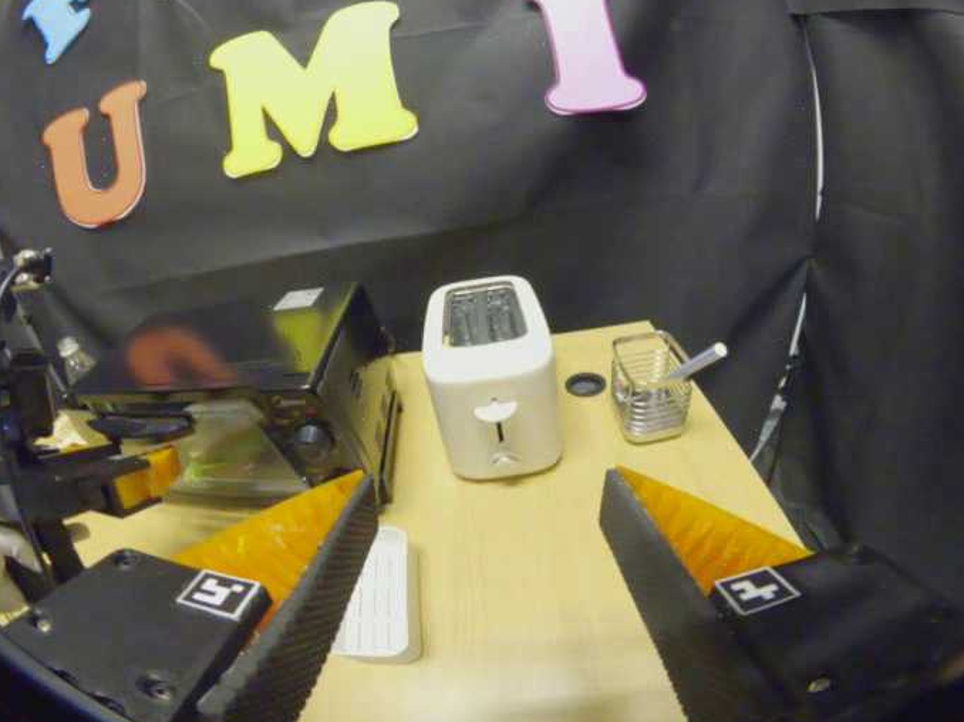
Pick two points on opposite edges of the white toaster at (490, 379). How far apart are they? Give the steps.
Physical size ≈ 11.5 cm
Opposite edges: (427, 388), (556, 370)
Size in the image = sqrt((556 - 427)^2 + (388 - 370)^2) = 130 px
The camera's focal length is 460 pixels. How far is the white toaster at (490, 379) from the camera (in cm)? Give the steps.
Depth = focal length * physical size / size in the image = 460 * 11.5 / 130 = 40.7 cm
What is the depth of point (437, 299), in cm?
51.3
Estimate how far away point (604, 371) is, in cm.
58.2
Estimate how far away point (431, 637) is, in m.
0.27
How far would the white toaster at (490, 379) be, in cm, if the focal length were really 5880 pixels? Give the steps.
Depth = focal length * physical size / size in the image = 5880 * 11.5 / 130 = 520.2 cm
